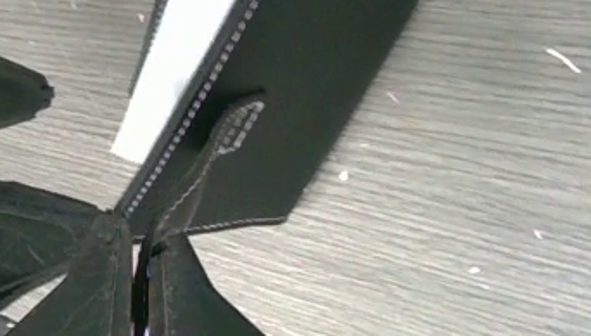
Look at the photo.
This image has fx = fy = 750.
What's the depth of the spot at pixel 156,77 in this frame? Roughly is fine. 27 centimeters
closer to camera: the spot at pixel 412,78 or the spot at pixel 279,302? The spot at pixel 412,78
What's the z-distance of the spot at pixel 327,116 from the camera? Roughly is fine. 23 centimeters
